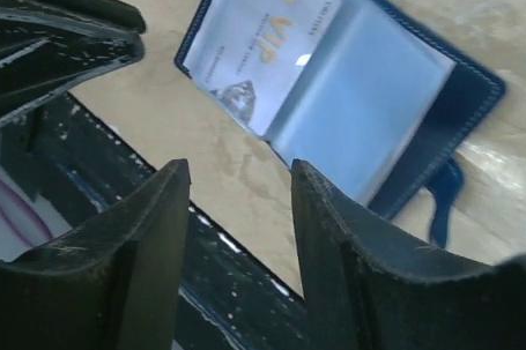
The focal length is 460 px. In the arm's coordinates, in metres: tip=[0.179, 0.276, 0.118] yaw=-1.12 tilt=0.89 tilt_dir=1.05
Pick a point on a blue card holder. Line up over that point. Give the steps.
Blue card holder: at (473, 90)
Spot straight below the gripper: (339, 126)
Gap right in the picture ≈ 0.054 m
Gap up in the picture ≈ 0.019 m
Picture right, in the arm's axes = (cos(yaw), sin(yaw)) = (cos(-1.12), sin(-1.12)) = (0.436, -0.900)
Picture up, in the arm's axes = (-sin(yaw), cos(yaw)) = (0.900, 0.436)
Move = gap right * picture right + gap up * picture up = 0.054 * (0.436, -0.900) + 0.019 * (0.900, 0.436) = (0.041, -0.040) m
Target = tip + move = (0.179, 0.276) + (0.041, -0.040) = (0.220, 0.236) m
Length of the move = sqrt(0.041^2 + (-0.040)^2) = 0.057 m
Lined up already (within 0.02 m)? 0.057 >= 0.02, so no
